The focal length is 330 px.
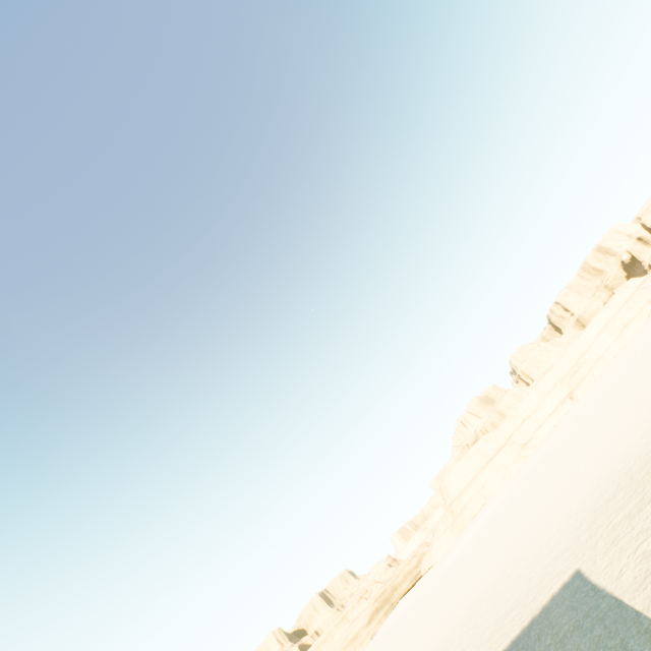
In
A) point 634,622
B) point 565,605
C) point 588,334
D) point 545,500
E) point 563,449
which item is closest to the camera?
point 634,622

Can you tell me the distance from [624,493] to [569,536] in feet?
12.7

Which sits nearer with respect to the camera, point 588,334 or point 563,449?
point 563,449

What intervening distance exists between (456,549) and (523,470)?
59.3ft

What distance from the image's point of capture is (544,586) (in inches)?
575

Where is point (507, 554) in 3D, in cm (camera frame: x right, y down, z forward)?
(1392, 1758, 2495)

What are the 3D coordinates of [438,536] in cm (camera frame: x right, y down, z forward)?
(2583, 4807, 7412)

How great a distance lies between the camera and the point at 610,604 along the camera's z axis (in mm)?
9578

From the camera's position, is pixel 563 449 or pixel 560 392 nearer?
pixel 563 449

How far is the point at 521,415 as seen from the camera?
261 feet

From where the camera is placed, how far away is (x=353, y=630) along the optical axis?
7794cm

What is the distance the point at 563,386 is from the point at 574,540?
2811 inches

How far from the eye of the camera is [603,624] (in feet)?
30.2

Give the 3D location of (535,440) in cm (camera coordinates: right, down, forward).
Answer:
(4574, 2514, 7088)

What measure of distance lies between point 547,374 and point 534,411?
9.57 metres

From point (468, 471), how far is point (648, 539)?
75.0m

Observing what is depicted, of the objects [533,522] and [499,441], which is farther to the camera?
[499,441]

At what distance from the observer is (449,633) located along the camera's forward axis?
74.6 ft

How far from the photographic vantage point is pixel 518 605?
1561cm

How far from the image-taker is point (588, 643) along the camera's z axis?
9.17 meters

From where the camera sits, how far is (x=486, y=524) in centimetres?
5044

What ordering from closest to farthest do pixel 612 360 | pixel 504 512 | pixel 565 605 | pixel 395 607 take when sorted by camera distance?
pixel 565 605 < pixel 504 512 < pixel 612 360 < pixel 395 607

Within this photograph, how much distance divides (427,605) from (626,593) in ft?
139
